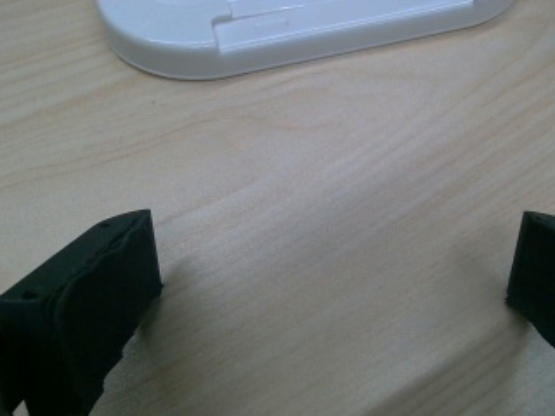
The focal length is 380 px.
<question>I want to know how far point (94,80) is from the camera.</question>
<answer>136 millimeters.</answer>
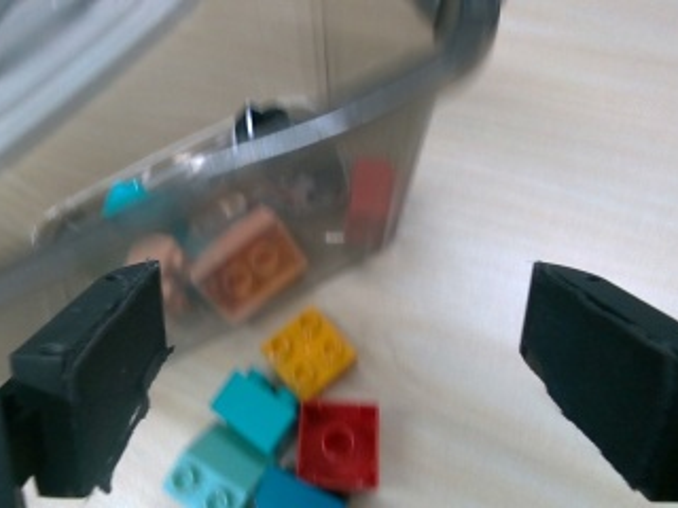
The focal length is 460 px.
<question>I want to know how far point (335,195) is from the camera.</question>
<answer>164 millimeters.</answer>
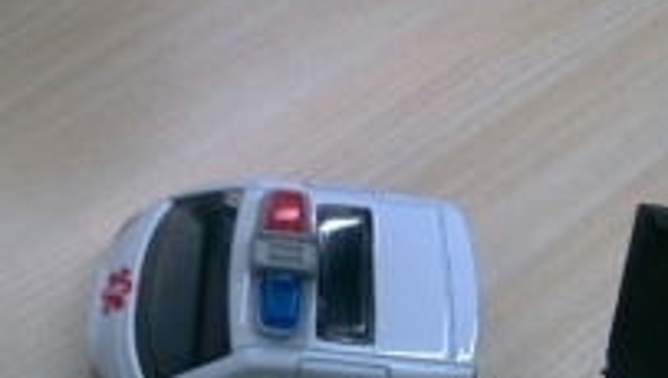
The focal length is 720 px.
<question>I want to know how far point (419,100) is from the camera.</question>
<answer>175 millimeters.</answer>
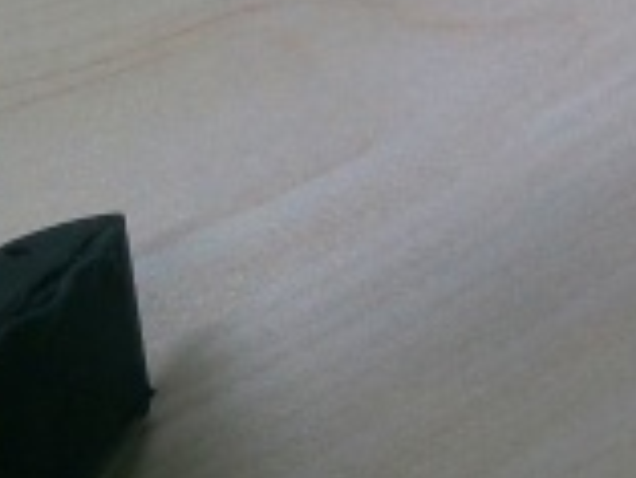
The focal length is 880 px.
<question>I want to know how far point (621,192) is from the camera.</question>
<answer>106 millimeters.</answer>
